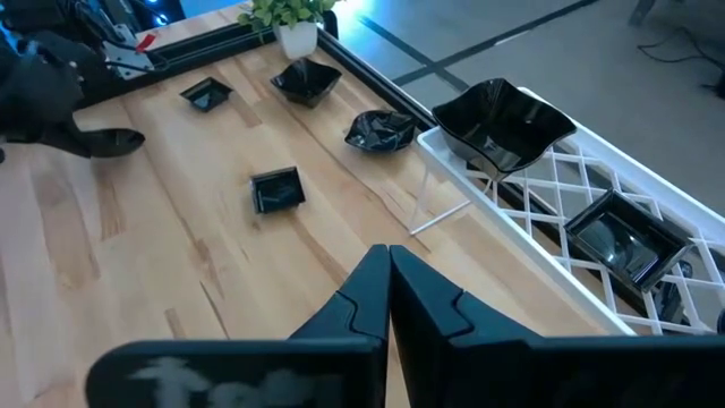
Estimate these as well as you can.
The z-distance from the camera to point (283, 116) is 22.6 inches.
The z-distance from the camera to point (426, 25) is 96.6 inches.
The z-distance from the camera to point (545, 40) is 92.2 inches.
